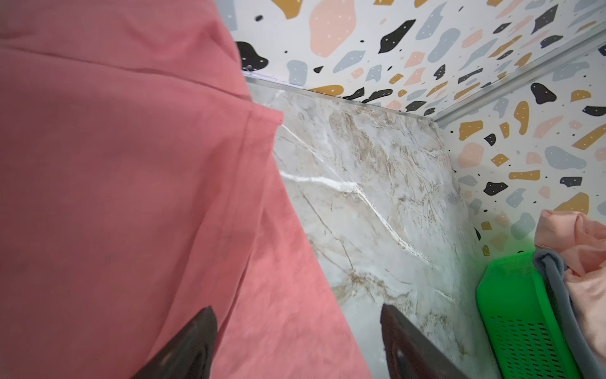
- how far between the surface at (324, 248) and the surface at (529, 218)
(Unit: cm)
- roughly 56.6 centimeters
- The surface at (440, 16) is further than the surface at (219, 181) by how much in cm?
- roughly 10.2 centimeters
- What is the depth value of the surface at (324, 248) in cm?
- roughly 20.2 centimeters
- Depth estimate for the surface at (529, 218), please. (Unit: cm)
- roughly 47.8 centimeters
- How far back from the lens is the surface at (466, 83) in cm?
- roughly 43.0 centimeters
- What's the depth to the surface at (186, 33) in cm?
- roughly 15.2 centimeters
- Estimate depth: the surface at (372, 339). (Unit: cm)
- roughly 21.2 centimeters
- Not the pixel distance, the real one: how far is the surface at (466, 83) from the surface at (186, 33) in cm?
- roughly 51.3 centimeters
